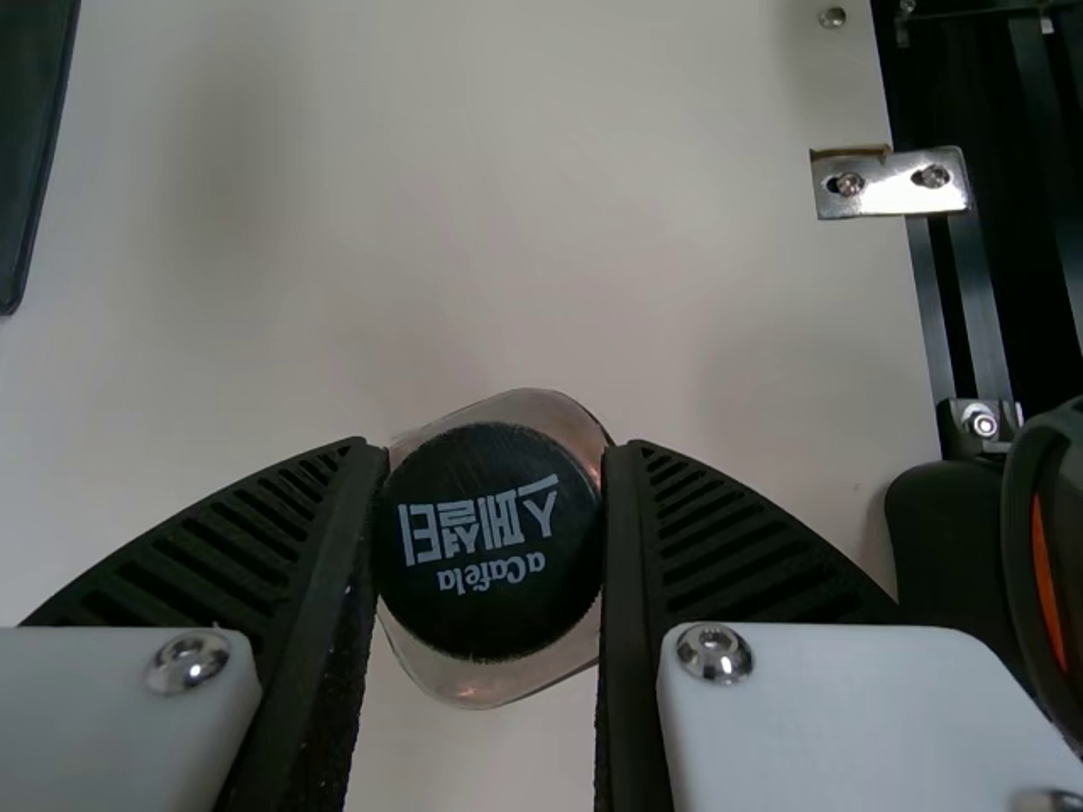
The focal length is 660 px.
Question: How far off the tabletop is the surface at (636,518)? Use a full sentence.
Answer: Measured up from the tabletop, the surface at (636,518) is at 19.2 centimetres.

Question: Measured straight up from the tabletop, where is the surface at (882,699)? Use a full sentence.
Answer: Relative to the tabletop, the height of the surface at (882,699) is 22.6 centimetres.

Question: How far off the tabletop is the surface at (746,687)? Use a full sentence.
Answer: The surface at (746,687) is 22.6 centimetres above the tabletop.

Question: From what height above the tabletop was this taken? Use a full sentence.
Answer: The camera is 29.6 centimetres above the tabletop.

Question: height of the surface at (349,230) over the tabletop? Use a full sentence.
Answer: Measured up from the tabletop, the surface at (349,230) is at 0.0 centimetres.

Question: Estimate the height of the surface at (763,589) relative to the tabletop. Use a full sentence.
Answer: Relative to the tabletop, the height of the surface at (763,589) is 20.7 centimetres.

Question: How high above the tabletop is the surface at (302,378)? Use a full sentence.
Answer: Measured up from the tabletop, the surface at (302,378) is at 0.0 centimetres.

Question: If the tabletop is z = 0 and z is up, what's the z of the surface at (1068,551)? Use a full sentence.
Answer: Measured up from the tabletop, the surface at (1068,551) is at 8.2 centimetres.

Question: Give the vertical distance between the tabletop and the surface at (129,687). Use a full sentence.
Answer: The surface at (129,687) is 23.4 centimetres above the tabletop.

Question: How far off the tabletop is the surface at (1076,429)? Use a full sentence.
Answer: Relative to the tabletop, the height of the surface at (1076,429) is 9.5 centimetres.

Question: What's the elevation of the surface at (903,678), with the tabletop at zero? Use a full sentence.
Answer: The surface at (903,678) is 22.4 centimetres above the tabletop.

